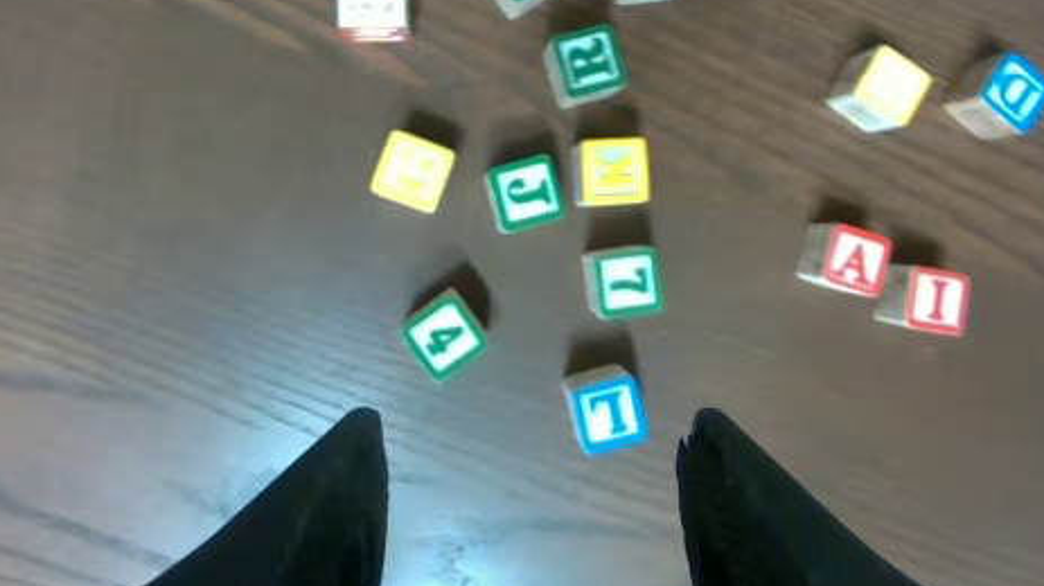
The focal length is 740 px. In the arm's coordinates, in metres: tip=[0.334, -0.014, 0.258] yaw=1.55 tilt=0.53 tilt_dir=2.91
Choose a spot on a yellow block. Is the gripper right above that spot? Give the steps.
Yellow block: pixel (416, 165)
Where the gripper would land: (461, 300)
Offset right in the image ≈ -0.021 m
Offset up in the image ≈ 0.061 m
Image right, in the arm's axes = (cos(yaw), sin(yaw)) = (cos(1.55), sin(1.55)) = (0.021, 1.000)
Image up, in the arm's axes = (-sin(yaw), cos(yaw)) = (-1.000, 0.021)
Move = offset right * image right + offset up * image up = -0.021 * (0.021, 1.000) + 0.061 * (-1.000, 0.021) = (-0.061, -0.020) m
Target = tip + move = (0.334, -0.014) + (-0.061, -0.020) = (0.273, -0.034) m
Length of the move = sqrt((-0.061)^2 + (-0.020)^2) = 0.064 m
Lined up (within 0.02 m)? 0.064 >= 0.02, so no
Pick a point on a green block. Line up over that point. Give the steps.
Green block: pixel (445, 336)
Where the gripper would land: (461, 300)
Offset right in the image ≈ -0.008 m
Offset up in the image ≈ -0.016 m
Image right, in the arm's axes = (cos(yaw), sin(yaw)) = (cos(1.55), sin(1.55)) = (0.021, 1.000)
Image up, in the arm's axes = (-sin(yaw), cos(yaw)) = (-1.000, 0.021)
Move = offset right * image right + offset up * image up = -0.008 * (0.021, 1.000) + (-0.016) * (-1.000, 0.021) = (0.016, -0.008) m
Target = tip + move = (0.334, -0.014) + (0.016, -0.008) = (0.350, -0.022) m
Length of the move = sqrt(0.016^2 + (-0.008)^2) = 0.018 m
Already lined up (within 0.02 m)? 0.018 < 0.02, so yes
